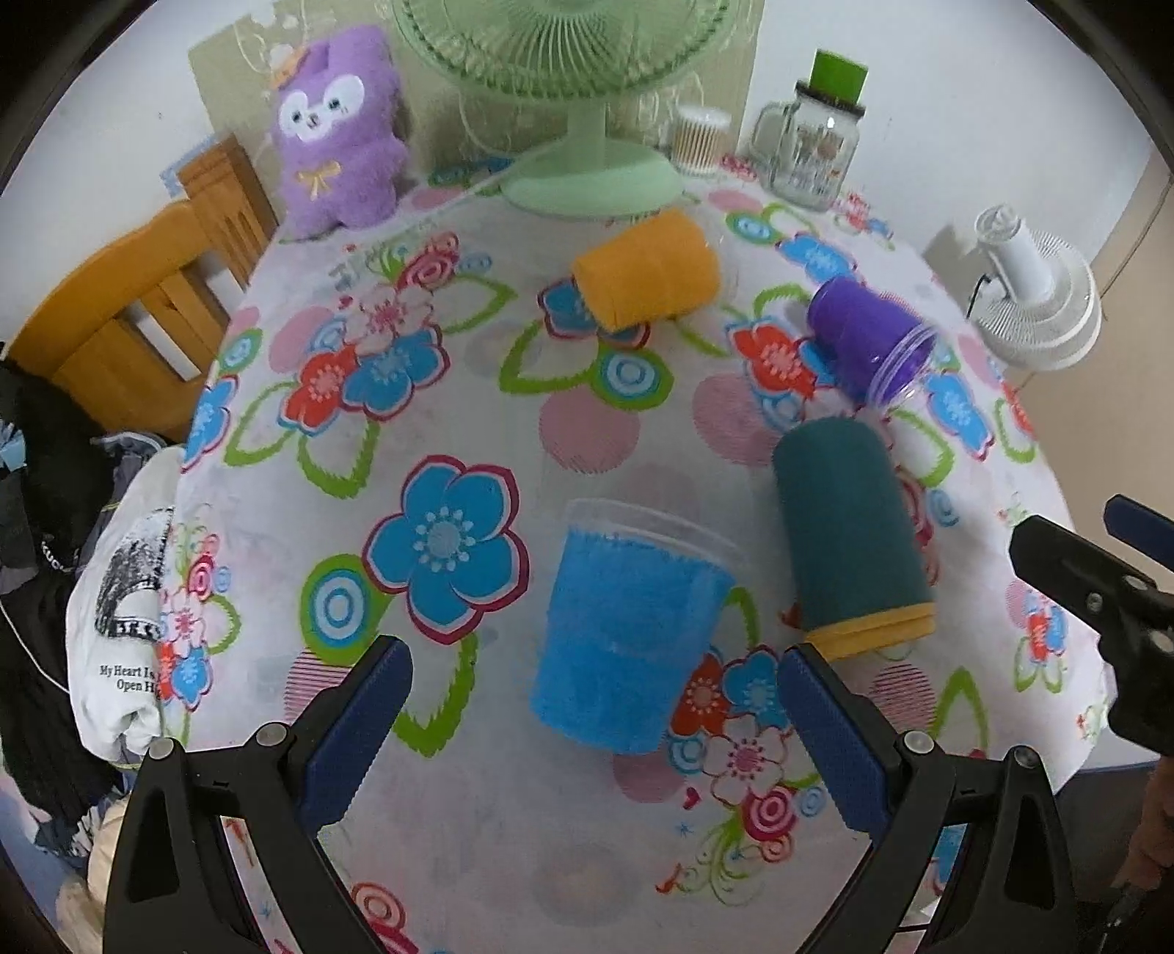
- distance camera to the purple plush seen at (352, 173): 278 mm
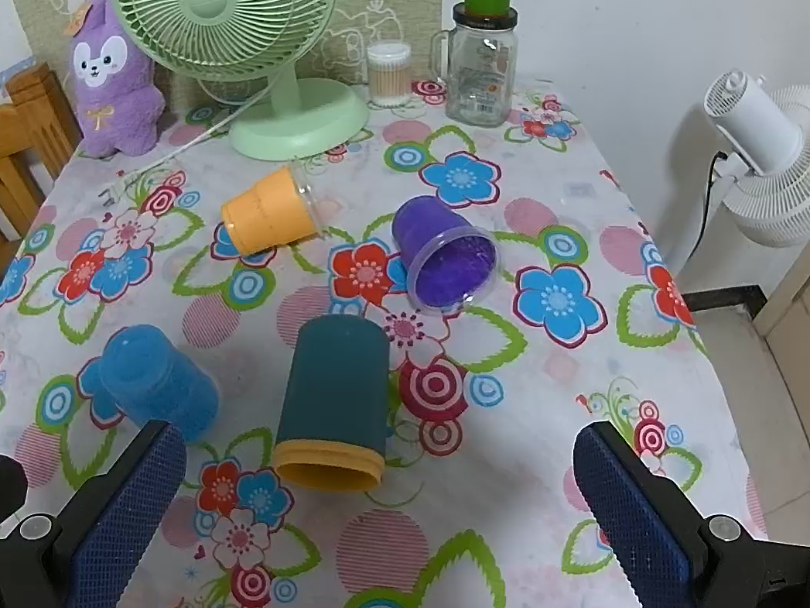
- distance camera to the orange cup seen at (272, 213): 393 mm
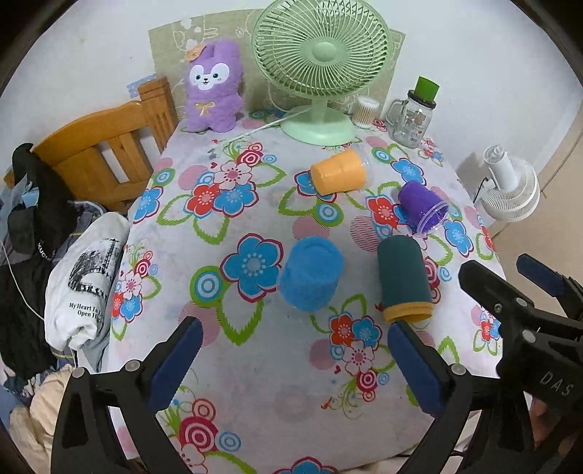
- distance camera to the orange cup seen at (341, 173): 318 mm
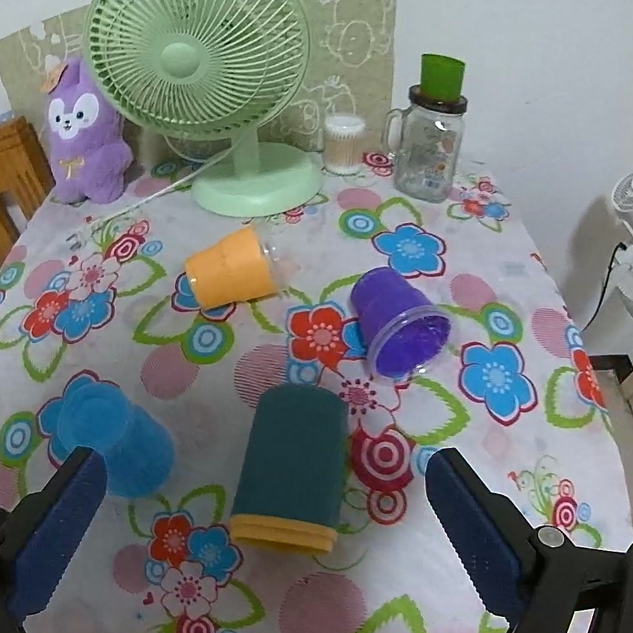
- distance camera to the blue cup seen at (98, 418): 232 mm
